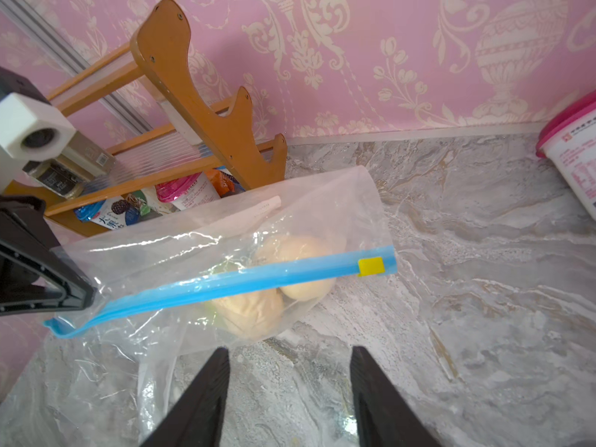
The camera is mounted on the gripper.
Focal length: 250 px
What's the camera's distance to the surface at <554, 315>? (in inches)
Approx. 10.5 in

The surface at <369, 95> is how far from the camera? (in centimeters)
Approx. 43.5 cm

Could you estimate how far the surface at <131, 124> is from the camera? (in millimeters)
Approx. 726 mm

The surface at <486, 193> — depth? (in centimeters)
Approx. 34.9 cm

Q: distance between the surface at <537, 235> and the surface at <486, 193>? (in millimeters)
Approx. 72 mm

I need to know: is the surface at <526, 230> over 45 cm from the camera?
No

